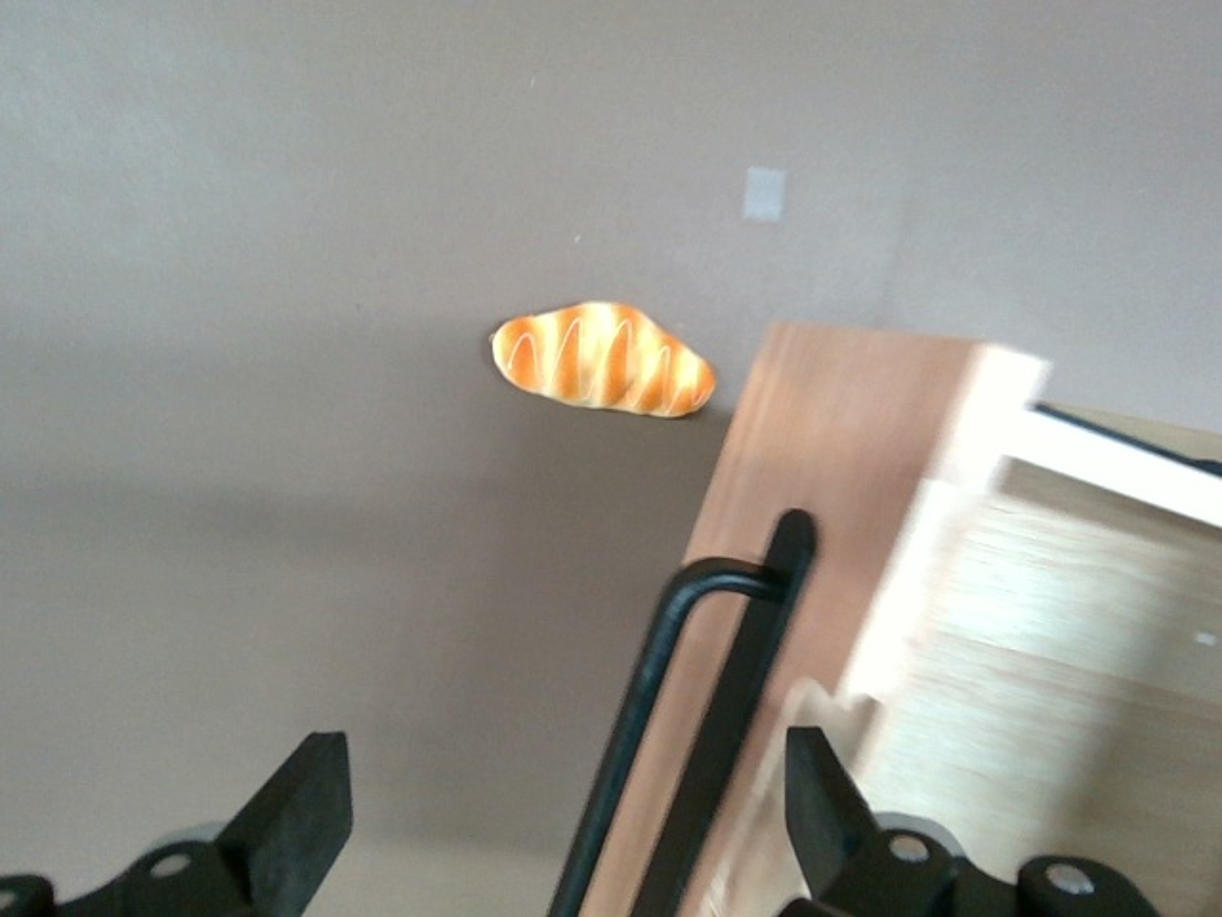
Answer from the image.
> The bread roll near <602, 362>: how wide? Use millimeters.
My estimate is 61 millimeters.
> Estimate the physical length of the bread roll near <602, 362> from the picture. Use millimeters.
It comes to about 133 millimeters.
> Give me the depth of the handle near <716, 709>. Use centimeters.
It's about 22.1 centimeters away.
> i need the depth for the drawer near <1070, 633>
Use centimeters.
Looks like 30.4 centimeters.
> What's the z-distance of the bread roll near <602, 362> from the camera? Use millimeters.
Roughly 424 millimeters.
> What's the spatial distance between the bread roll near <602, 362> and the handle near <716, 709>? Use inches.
Close to 9.7 inches.
